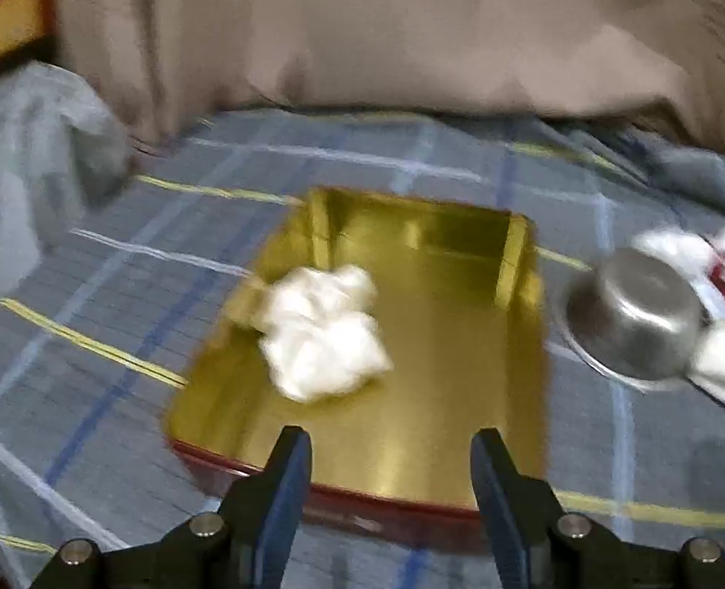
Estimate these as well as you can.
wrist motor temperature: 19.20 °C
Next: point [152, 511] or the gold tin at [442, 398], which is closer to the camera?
point [152, 511]

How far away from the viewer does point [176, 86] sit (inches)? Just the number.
23.1

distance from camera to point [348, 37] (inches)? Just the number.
19.2

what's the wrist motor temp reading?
The wrist motor temperature reads 19.20 °C.

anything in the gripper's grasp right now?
No, the jaws are open with nothing held between them.

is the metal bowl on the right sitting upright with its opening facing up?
No, the metal bowl on the right is upside down.

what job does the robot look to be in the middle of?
It looks like it's moving a crumpled white item into or out of an open container.

